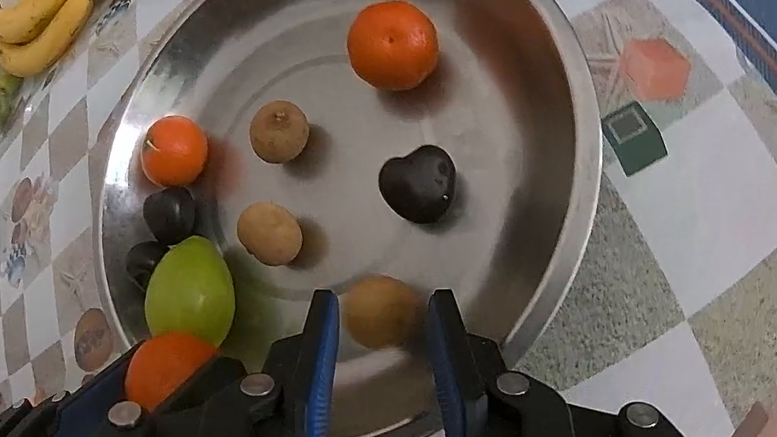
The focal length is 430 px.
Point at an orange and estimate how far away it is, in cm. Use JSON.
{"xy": [390, 42], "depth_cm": 15.6}
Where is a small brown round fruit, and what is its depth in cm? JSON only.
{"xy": [269, 230], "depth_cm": 16.2}
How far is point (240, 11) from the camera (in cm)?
21.4
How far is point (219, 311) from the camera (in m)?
0.162
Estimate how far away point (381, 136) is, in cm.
17.9
